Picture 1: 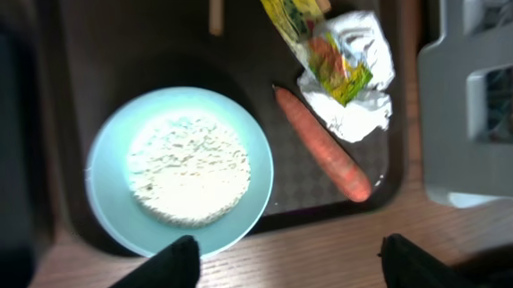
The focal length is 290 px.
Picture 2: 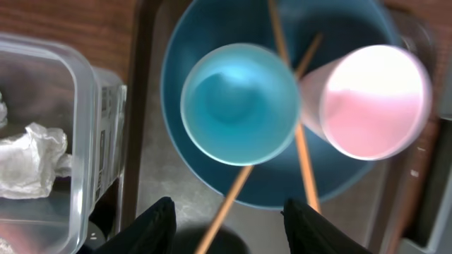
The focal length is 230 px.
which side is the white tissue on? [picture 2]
left
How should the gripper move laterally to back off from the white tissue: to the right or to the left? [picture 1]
left
